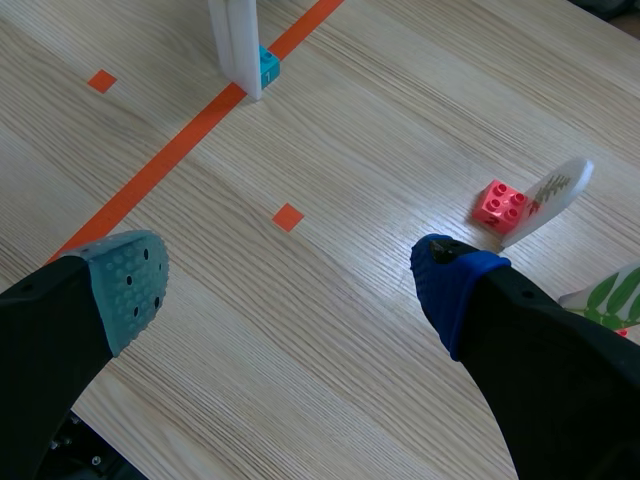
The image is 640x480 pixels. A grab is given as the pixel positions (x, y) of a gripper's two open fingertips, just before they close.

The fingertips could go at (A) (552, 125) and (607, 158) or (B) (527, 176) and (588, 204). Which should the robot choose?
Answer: B

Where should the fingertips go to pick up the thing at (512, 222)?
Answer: [[530, 178], [584, 193]]

